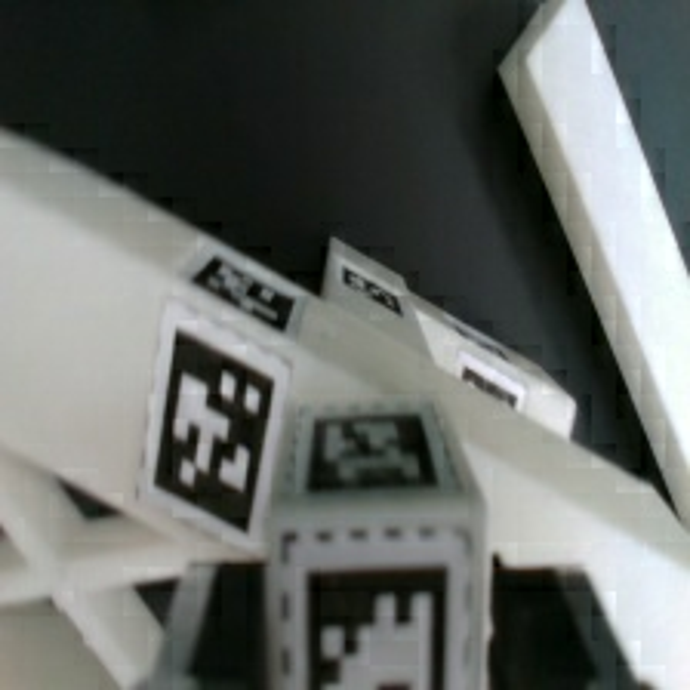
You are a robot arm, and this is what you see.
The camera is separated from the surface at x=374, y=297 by 14.4 cm.
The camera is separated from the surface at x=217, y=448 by 9.6 cm.
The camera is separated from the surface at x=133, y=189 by 18.9 cm.
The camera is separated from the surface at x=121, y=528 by 11.3 cm.
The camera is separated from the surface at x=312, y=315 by 10.4 cm.
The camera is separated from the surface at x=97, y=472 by 9.6 cm.
